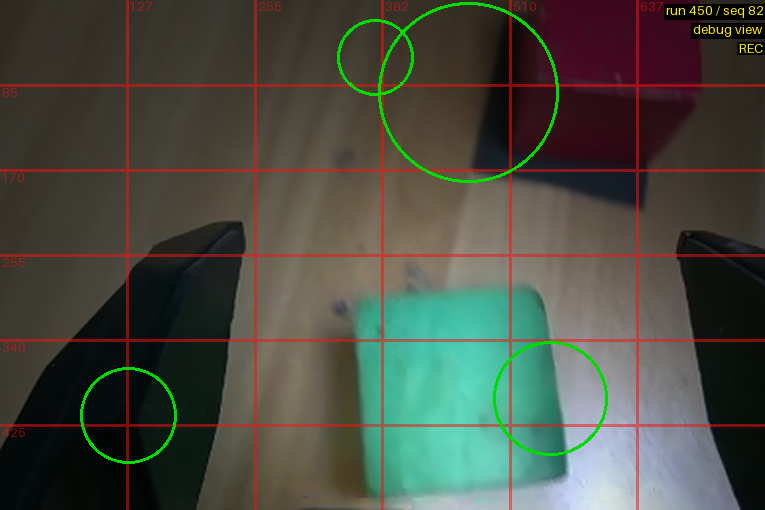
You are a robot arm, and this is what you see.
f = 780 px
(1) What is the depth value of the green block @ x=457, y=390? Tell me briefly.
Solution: Approximately 0.154 meters.
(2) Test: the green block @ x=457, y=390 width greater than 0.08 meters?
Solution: No.
